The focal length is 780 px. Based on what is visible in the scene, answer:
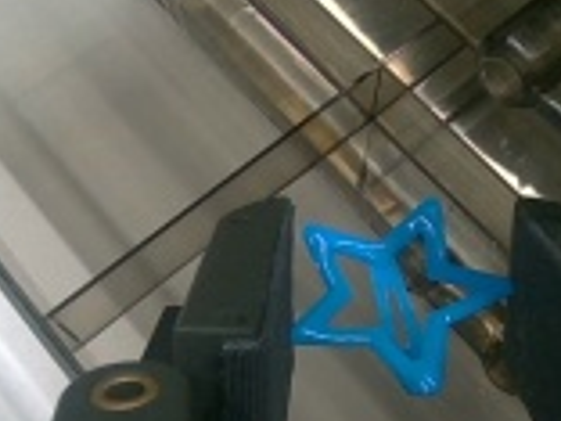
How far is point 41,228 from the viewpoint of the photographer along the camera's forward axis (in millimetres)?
172

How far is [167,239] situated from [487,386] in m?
0.07

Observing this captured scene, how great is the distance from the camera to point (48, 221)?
172 mm

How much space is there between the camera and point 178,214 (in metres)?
0.17

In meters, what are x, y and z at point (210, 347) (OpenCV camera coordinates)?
(-0.006, 0.012, 0.071)

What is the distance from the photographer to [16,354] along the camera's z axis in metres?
0.16

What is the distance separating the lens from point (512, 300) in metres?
0.10

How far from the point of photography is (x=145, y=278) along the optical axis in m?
0.17

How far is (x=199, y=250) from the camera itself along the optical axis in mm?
170

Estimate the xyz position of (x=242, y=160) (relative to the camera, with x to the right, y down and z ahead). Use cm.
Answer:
(-0.8, -1.2, 18.1)

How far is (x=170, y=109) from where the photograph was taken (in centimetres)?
18.6

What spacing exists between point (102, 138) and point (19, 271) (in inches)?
1.40

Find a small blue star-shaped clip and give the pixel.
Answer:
[361, 318]

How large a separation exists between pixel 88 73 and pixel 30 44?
0.02m
